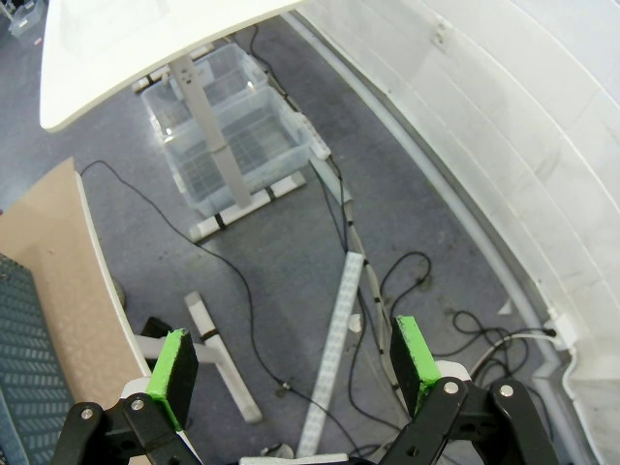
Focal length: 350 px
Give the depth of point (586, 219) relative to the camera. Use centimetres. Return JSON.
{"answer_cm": 75.0}

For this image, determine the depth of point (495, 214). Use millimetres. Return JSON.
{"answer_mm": 1167}

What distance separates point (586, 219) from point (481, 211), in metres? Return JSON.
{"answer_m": 0.494}

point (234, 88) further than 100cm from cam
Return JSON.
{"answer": true}

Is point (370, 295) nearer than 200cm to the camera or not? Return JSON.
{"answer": true}

